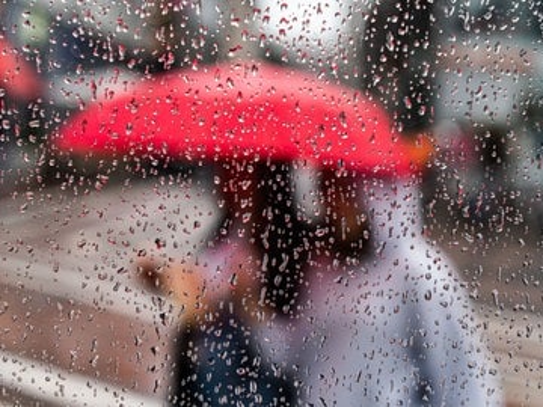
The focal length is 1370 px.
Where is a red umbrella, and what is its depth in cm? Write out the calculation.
Location: (242, 119)
Opposite edges: (64, 125), (392, 128)
Size in the image = √((392 − 64)² + (128 − 125)²) = 328 px
Actual size ≈ 90.0 cm
Distance from the camera = focal length × actual size ÷ size in the image = 1370 × 90.0 ÷ 328 = 375.9 cm
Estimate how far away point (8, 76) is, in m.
4.036
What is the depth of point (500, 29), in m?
3.401
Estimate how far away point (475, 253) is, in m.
3.501
